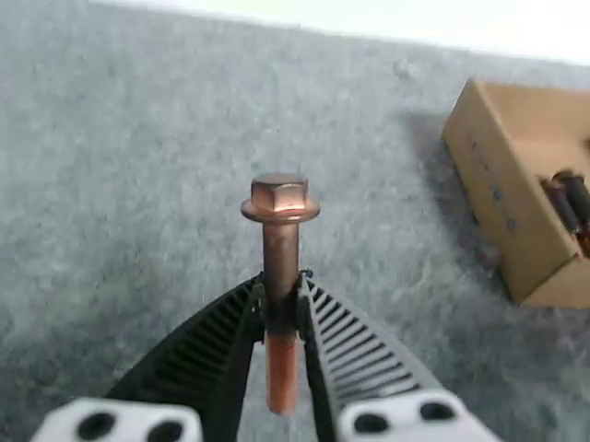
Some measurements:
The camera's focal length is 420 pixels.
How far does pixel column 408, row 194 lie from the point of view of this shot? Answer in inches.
11.2 in, roughly.
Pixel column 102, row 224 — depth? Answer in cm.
Roughly 23.1 cm from the viewpoint.
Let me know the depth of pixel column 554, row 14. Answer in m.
It's 0.425 m away.
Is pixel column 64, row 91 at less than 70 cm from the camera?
yes
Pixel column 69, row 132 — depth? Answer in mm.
Close to 277 mm.
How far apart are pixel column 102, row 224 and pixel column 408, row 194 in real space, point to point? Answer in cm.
About 19.3 cm.
